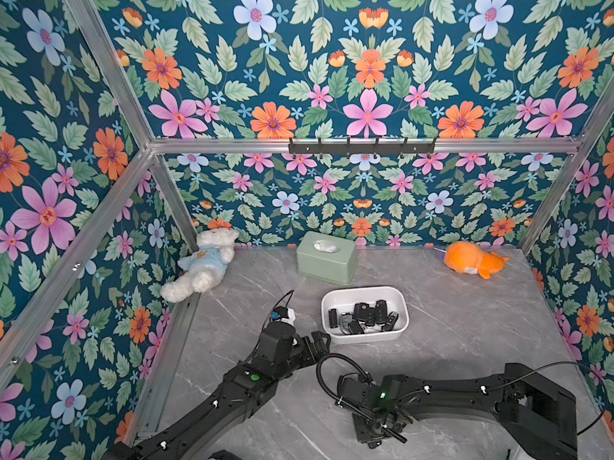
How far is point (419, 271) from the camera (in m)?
1.19
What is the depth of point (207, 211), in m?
1.14
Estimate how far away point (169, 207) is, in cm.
108.9
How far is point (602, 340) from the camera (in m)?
0.91
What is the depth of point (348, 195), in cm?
110.0
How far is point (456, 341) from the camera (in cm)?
98.7
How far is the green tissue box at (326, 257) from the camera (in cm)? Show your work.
Physical size ≈ 19.4 cm
Edges: (296, 254), (356, 260)
Apparent size = √((356 − 296)² + (260 − 254)²) = 60 px
Focal length ≈ 340 px
Depth = focal length × physical size / apparent size = 340 × 19.4 / 60 = 109.9 cm
